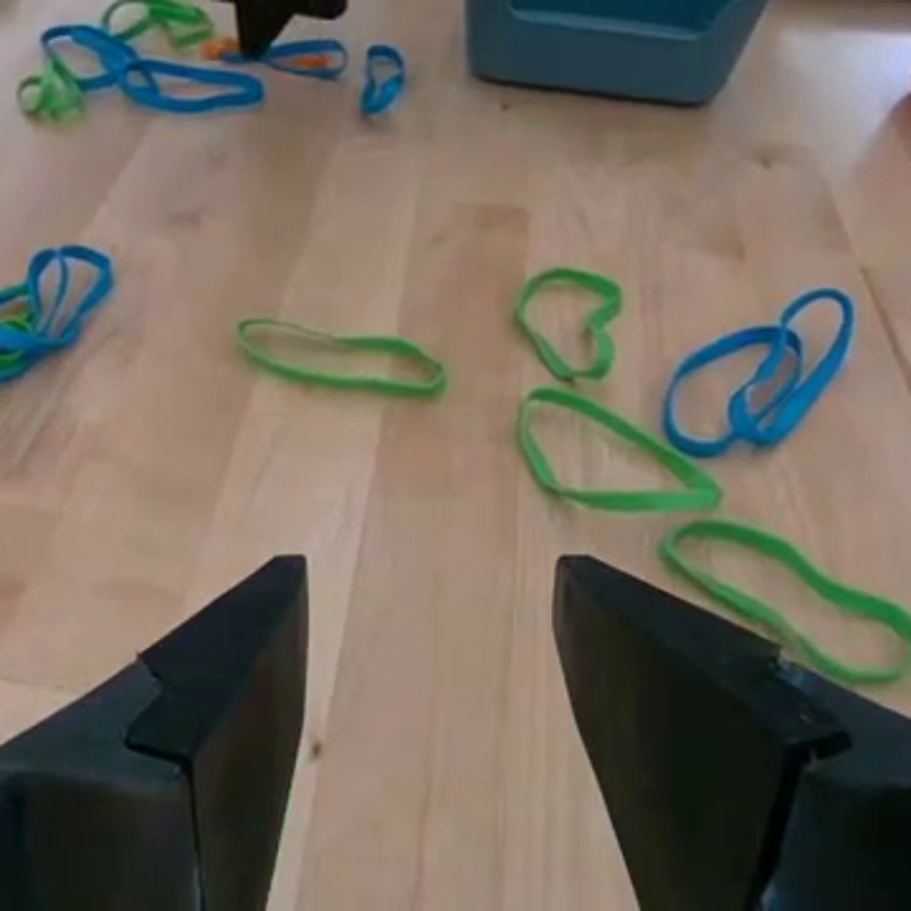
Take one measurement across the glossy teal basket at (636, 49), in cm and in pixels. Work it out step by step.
Actual size ~ 13.4 cm
Opposite edges: (469, 51), (740, 51)
Size in pixels = 740 - 469 = 271 px
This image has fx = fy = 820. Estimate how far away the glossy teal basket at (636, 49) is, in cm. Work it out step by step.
Depth = focal length * actual size / size in pixels = 820 * 13.4 / 271 = 40.5 cm
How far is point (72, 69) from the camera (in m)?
0.444
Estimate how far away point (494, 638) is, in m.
0.229
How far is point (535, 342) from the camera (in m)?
0.307
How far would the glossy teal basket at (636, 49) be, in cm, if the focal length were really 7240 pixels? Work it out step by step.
Depth = focal length * actual size / size in pixels = 7240 * 13.4 / 271 = 358.0 cm
